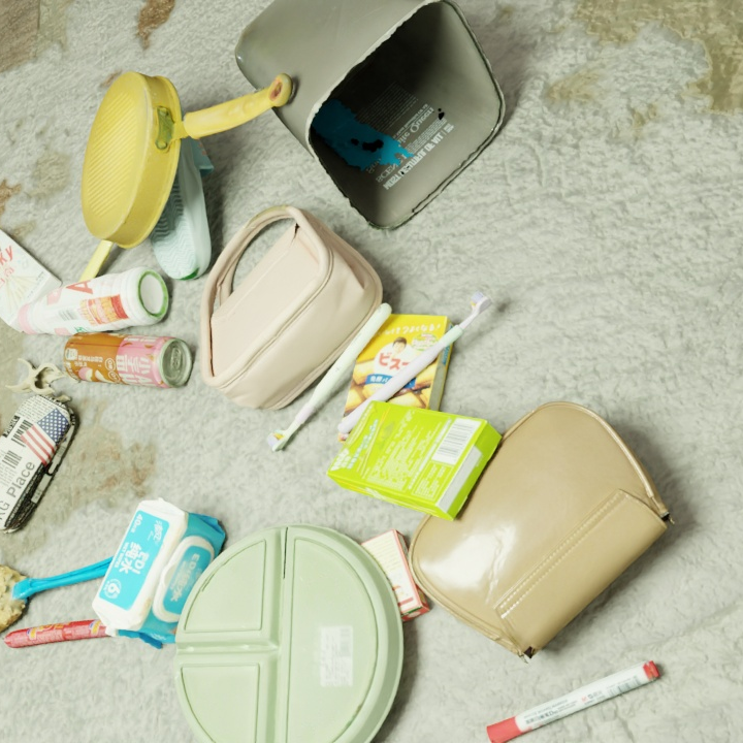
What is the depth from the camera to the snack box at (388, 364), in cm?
92.8
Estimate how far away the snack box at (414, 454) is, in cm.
82.2
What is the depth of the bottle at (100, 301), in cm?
113.1
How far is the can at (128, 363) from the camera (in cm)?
107.5
